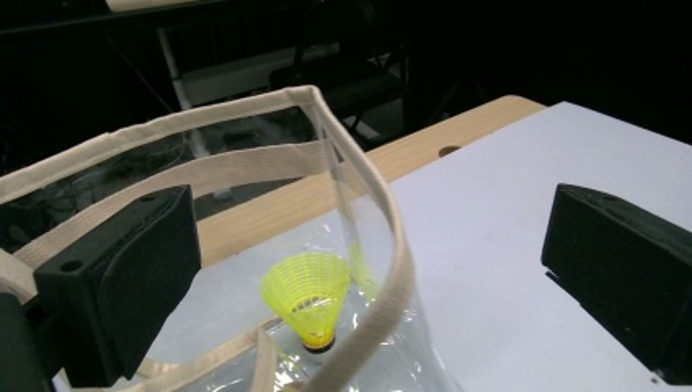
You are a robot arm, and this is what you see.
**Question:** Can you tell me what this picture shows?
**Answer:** Two black gripper fingers hover over a table with a white surface, where a clear container with beige fabric trim holds a yellow shuttlecock.

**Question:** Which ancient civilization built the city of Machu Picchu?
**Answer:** The Inca

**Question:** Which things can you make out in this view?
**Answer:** Clear bag, yellow shuttlecock, black gripper fingers, table

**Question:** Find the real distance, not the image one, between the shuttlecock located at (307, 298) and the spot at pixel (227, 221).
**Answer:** around 20 centimetres

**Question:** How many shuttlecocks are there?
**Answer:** One

